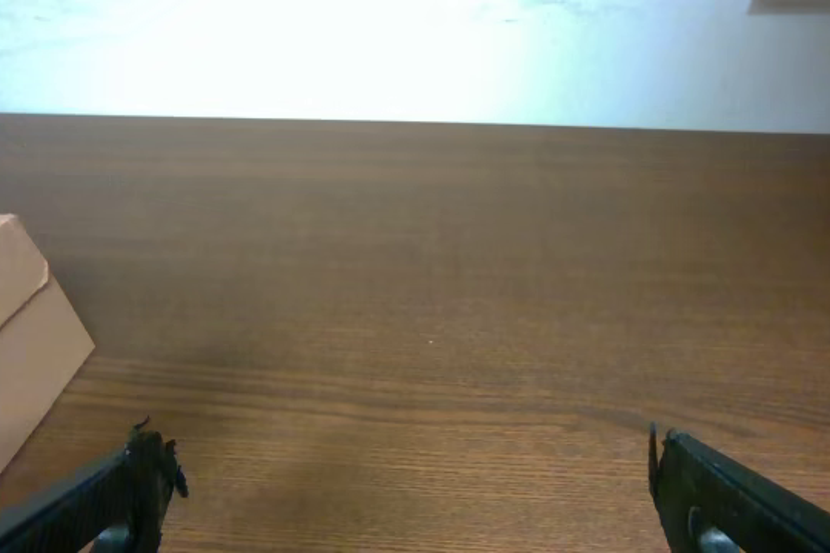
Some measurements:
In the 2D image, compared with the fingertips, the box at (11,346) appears higher.
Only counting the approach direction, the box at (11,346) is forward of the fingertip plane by 5.5 inches.
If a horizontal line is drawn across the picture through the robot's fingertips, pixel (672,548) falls below it.
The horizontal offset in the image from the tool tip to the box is 8.1 inches left.
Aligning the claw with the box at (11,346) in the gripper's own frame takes 8.1 inches left and 2.6 inches down.
